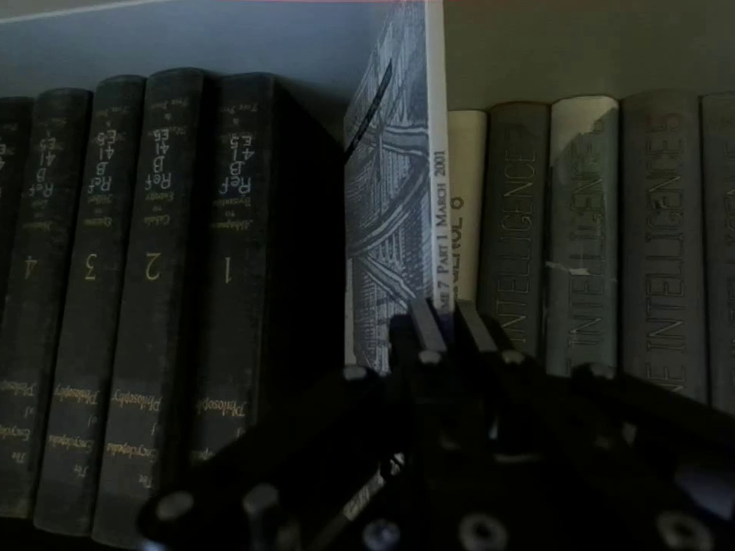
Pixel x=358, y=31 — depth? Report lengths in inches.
11.1

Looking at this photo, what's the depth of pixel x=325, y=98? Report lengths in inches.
14.0

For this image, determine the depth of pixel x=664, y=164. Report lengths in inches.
12.5

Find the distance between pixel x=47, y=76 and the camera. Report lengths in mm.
344

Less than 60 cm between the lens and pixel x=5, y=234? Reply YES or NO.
YES

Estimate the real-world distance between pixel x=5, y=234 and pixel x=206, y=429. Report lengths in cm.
20.6

